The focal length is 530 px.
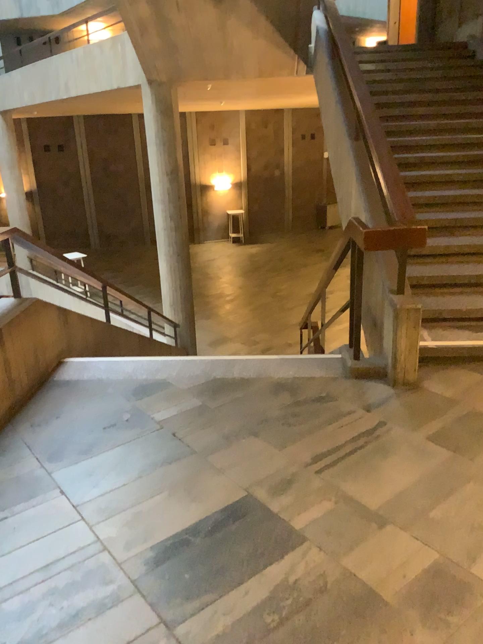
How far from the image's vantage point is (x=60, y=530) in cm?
208

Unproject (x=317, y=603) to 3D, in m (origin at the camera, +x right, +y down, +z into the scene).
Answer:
(0.25, 0.93, 1.72)

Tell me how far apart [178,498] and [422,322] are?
2227 mm

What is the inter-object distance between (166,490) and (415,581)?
3.42ft

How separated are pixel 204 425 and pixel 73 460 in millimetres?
670

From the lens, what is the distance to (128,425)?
282cm

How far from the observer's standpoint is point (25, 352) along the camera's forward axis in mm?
3139

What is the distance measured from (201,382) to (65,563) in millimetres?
1503

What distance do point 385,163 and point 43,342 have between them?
2477 millimetres

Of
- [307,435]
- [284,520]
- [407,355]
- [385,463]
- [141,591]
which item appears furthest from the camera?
[407,355]

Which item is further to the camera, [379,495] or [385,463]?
[385,463]

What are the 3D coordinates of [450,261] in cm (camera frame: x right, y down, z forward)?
(158, -40, 401)

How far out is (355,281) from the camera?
317cm

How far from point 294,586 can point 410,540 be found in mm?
484

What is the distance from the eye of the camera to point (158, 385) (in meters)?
3.28

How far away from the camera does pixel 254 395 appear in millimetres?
3117

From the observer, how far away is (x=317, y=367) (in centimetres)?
341

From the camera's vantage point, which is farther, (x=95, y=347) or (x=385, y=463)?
(x=95, y=347)

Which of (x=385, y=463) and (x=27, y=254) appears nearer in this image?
(x=385, y=463)

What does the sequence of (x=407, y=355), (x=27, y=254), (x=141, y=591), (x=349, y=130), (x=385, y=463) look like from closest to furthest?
(x=141, y=591) < (x=385, y=463) < (x=407, y=355) < (x=27, y=254) < (x=349, y=130)

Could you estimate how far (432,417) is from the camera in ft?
9.13

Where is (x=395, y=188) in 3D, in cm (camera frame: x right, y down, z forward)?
(94, -77, 324)

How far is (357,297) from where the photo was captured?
126 inches
